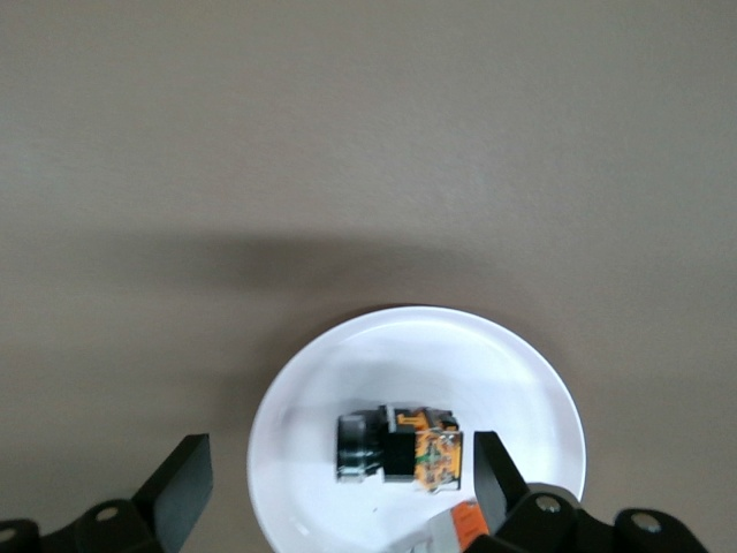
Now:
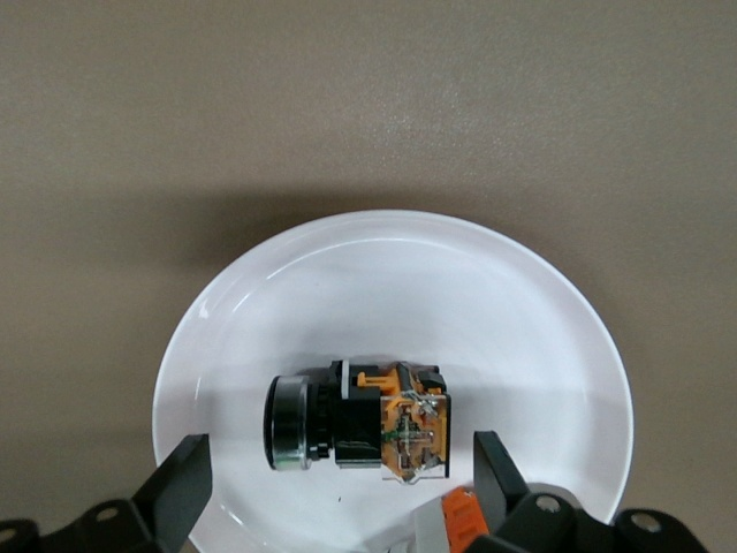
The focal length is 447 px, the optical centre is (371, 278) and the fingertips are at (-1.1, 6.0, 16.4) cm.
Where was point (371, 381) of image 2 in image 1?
[407, 421]
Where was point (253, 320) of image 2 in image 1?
[324, 374]
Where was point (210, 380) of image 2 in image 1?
[291, 417]
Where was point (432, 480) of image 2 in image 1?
[448, 492]
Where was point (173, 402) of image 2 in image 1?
[266, 433]
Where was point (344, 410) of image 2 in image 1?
[390, 440]
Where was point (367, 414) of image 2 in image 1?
[406, 443]
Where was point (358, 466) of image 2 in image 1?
[398, 480]
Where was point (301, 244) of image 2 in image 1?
[359, 325]
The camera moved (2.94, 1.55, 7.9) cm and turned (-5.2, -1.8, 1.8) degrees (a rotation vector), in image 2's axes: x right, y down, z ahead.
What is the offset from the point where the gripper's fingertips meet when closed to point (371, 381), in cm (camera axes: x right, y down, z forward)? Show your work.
Same point in image 1: (407, 421)
Lens distortion: small
Corrected for the turn = (407, 421) rotated by (5.2, 1.8, -1.8) degrees = (424, 376)
Parallax in x = 424 − 371 = 53 px
Pixels from centre = 424 − 371 = 53 px
Depth = (focal length × move right − pixels from centre × move ahead) ÷ parallax = (447 × 2.94 − 53 × 7.9) ÷ 53 = (1314.18 − 418.7) ÷ 53 = 895.48 ÷ 53 = 16.9 cm
Right of the camera = (x − centre x) × depth ÷ focal length = (371 − 371) × 16.9 ÷ 447 = 0.0 cm
Down from the camera = (y − centre y) × depth ÷ focal length = (381 − 278) × 16.9 ÷ 447 = 3.9 cm
Offset = (right, down, depth) − fingertips = (0.0, 3.9, 16.9) − (-1.1, 6.0, 16.4) = (1.1, -2.1, 0.5) cm
Between the fingers? no
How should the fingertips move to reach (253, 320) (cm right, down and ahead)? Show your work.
Same point in image 1: (324, 374)
Lens distortion: small
Corrected for the turn = (324, 374) rotated by (5.2, 1.8, -1.8) degrees = (341, 333)
Parallax in x = 341 − 253 = 88 px
Pixels from centre = 341 − 371 = -30 px
Depth = (focal length × move right − pixels from centre × move ahead) ÷ parallax = (447 × 2.94 − (-30) × 7.9) ÷ 88 = (1314.18 − (-237)) ÷ 88 = 1551.18 ÷ 88 = 17.6 cm
Right of the camera = (x − centre x) × depth ÷ focal length = (253 − 371) × 17.6 ÷ 447 = -4.6 cm
Down from the camera = (y − centre y) × depth ÷ focal length = (320 − 278) × 17.6 ÷ 447 = 1.7 cm
Offset = (right, down, depth) − fingertips = (-4.6, 1.7, 17.6) − (-1.1, 6.0, 16.4) = (-3.5, -4.3, 1.2) cm
Between the fingers? no
